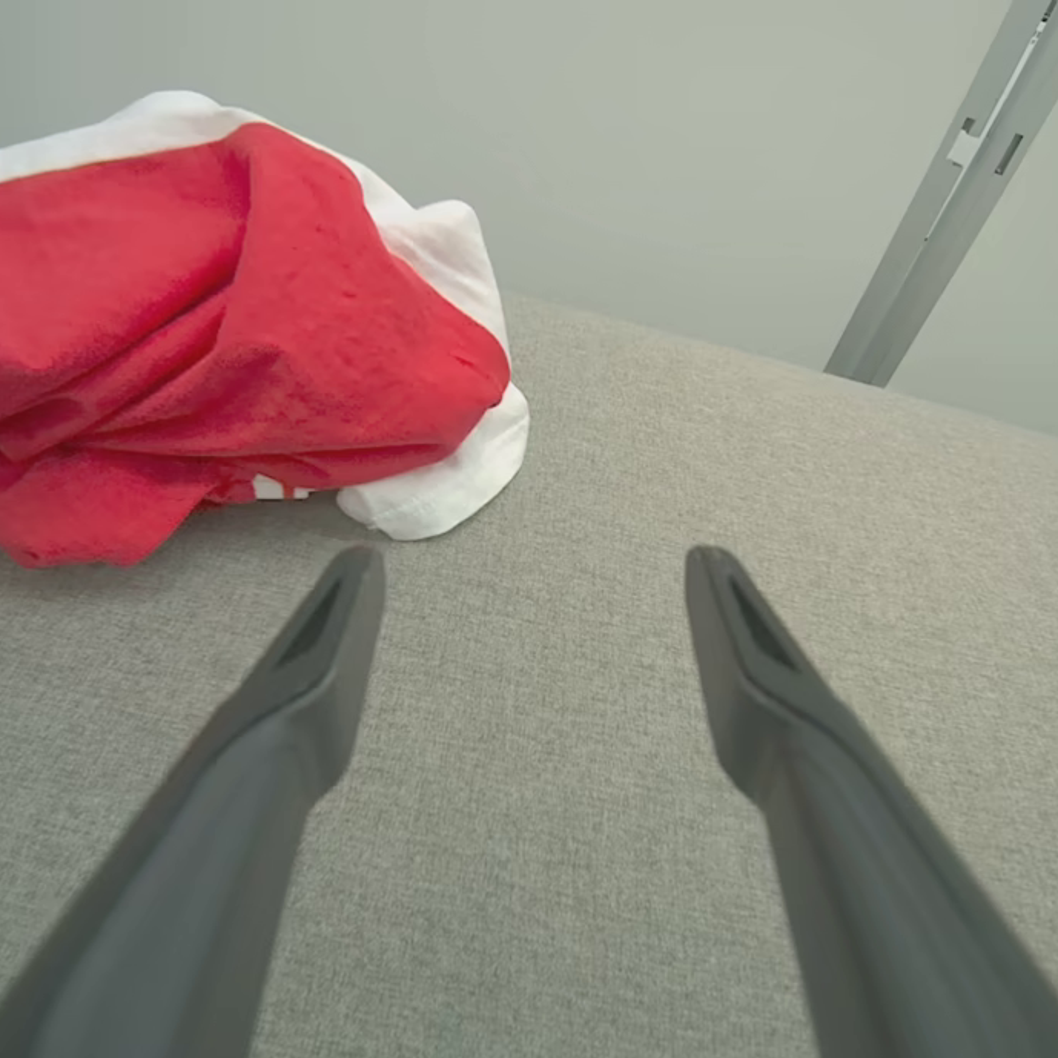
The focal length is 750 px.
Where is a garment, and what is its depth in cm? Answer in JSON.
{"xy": [143, 329], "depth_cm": 20.4}
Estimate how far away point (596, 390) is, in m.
0.381
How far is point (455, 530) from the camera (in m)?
0.281
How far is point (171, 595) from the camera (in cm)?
23.6
